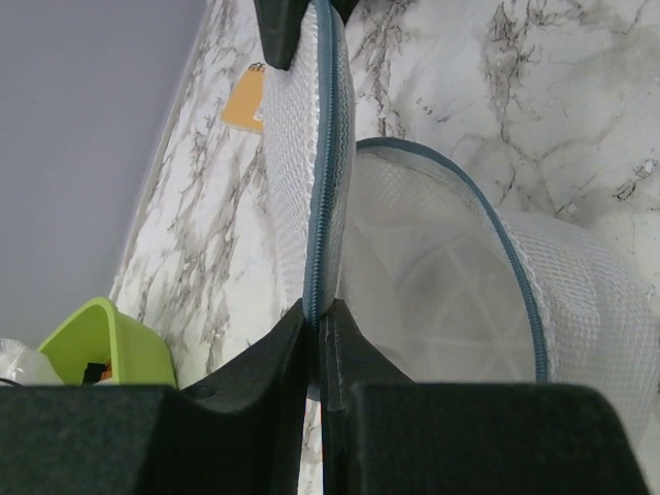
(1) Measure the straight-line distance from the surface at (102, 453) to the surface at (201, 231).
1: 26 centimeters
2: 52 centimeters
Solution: 2
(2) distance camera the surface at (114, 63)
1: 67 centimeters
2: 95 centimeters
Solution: 1
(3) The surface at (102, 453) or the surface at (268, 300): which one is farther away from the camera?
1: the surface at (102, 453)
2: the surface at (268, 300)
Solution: 2
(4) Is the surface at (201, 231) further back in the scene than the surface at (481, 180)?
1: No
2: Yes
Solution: 2
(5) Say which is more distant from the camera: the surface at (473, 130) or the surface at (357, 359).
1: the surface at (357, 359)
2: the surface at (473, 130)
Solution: 2
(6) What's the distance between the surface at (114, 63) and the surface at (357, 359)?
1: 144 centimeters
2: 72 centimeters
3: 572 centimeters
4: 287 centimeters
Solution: 2
